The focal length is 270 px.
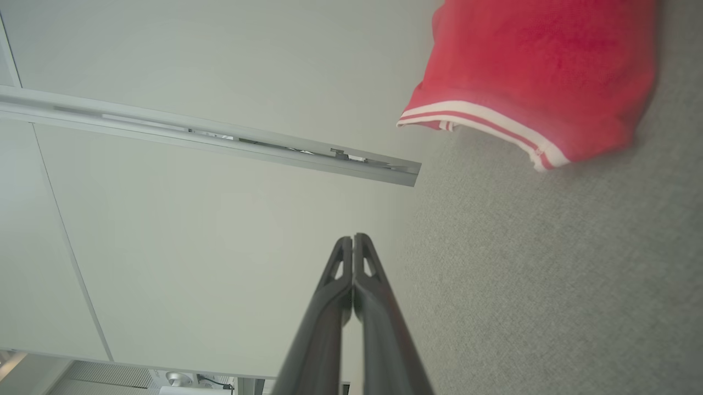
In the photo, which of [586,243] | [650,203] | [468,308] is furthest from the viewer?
[468,308]

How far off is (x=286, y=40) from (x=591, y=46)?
1.878ft

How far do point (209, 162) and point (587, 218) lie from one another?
691mm

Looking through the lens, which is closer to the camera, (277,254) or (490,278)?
(490,278)

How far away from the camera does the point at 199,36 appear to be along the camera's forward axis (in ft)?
1.727

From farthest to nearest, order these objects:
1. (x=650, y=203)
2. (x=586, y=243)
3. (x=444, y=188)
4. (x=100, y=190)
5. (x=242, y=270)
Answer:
(x=242, y=270) > (x=100, y=190) > (x=444, y=188) > (x=586, y=243) > (x=650, y=203)

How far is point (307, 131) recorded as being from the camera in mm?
667

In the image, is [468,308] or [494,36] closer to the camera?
[494,36]

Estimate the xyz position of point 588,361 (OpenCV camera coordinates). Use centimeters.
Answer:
(11.8, 8.1, 12.7)

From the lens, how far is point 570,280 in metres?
0.144

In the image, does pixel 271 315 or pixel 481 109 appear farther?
pixel 271 315

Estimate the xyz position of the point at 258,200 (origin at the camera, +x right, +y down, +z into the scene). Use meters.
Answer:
(-0.240, 0.009, 0.726)

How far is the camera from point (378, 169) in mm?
713

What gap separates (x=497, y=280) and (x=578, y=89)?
13.3 centimetres

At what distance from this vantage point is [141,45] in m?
0.518

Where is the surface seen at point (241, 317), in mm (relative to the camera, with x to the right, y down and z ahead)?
(-360, 407, 912)

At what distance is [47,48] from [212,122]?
339 mm

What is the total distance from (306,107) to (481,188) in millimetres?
498

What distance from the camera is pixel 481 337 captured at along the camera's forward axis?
202mm

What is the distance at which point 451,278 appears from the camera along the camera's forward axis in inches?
10.18

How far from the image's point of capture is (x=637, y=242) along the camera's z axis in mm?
116

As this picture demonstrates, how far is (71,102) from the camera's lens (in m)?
0.548

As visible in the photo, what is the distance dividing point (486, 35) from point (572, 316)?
0.607ft
